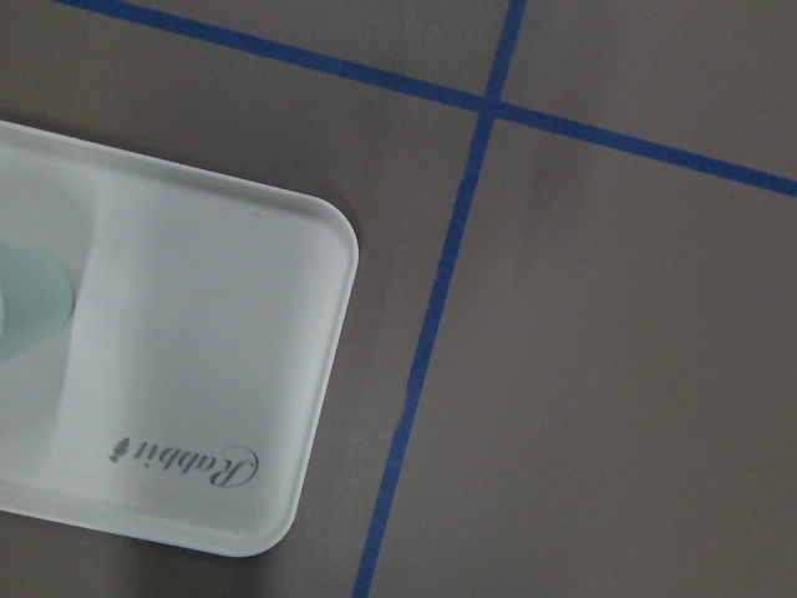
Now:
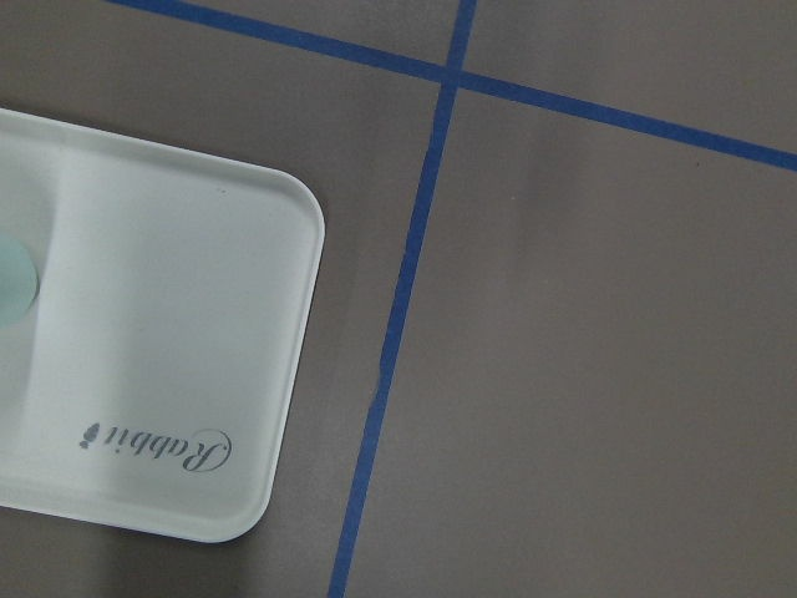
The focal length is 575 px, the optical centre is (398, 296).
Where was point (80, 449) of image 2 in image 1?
[109, 462]
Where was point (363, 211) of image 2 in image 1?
[396, 237]
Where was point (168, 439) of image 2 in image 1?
[196, 455]
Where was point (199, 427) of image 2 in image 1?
[228, 444]
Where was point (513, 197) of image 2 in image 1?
[544, 227]
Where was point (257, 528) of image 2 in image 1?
[281, 544]
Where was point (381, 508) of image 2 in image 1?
[403, 528]
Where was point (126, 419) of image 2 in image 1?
[156, 434]
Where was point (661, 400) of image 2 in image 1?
[680, 430]
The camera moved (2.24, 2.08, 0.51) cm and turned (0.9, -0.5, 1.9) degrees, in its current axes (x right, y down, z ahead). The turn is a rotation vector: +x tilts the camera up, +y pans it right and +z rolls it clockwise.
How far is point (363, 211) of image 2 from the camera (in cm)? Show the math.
Same point in image 1: (396, 237)
Lens distortion: small
With the camera's turn undone = (396, 237) rotated by (-0.9, 0.5, -1.9) degrees = (399, 246)
Shift in x = 399 - 363 = 36 px
Pixels from centre = 399 - 398 = 1 px
Depth = (focal length × move right - pixels from centre × move ahead) / shift = (575 × 2.24 - 1 × 0.51) / 36 = (1288 - 0.51) / 36 = 1287.49 / 36 = 35.8 cm
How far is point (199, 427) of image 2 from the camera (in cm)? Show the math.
Same point in image 1: (228, 444)
Lens distortion: small
With the camera's turn undone = (228, 444) rotated by (-0.9, 0.5, -1.9) degrees = (238, 459)
Shift in x = 238 - 199 = 39 px
Pixels from centre = 238 - 398 = -160 px
Depth = (focal length × move right - pixels from centre × move ahead) / shift = (575 × 2.24 - (-160) × 0.51) / 39 = (1288 - (-81.6)) / 39 = 1369.6 / 39 = 35.1 cm
